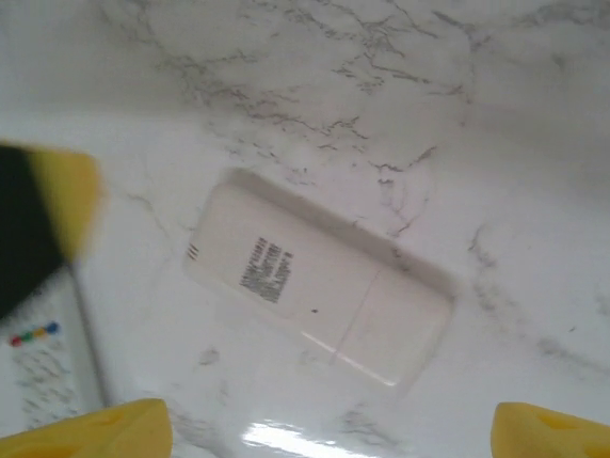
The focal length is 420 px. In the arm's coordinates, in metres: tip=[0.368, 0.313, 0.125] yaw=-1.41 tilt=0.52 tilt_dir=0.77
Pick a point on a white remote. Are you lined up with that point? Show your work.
White remote: at (57, 379)
Spot straight below the gripper: (400, 341)
Error right in the image ≈ -0.197 m
Error up in the image ≈ -0.034 m
Image right, in the arm's axes = (cos(yaw), sin(yaw)) = (cos(-1.41), sin(-1.41)) = (0.160, -0.987)
Image up, in the arm's axes = (-sin(yaw), cos(yaw)) = (0.987, 0.160)
Move = error right × image right + error up × image up = -0.197 × (0.160, -0.987) + (-0.034) × (0.987, 0.160) = (-0.065, 0.189) m
Goal = tip + move = (0.368, 0.313) + (-0.065, 0.189) = (0.303, 0.502) m
Length of the move = √((-0.065)² + 0.189²) = 0.200 m
Lined up (within 0.02 m)? 0.200 ≥ 0.02, so no
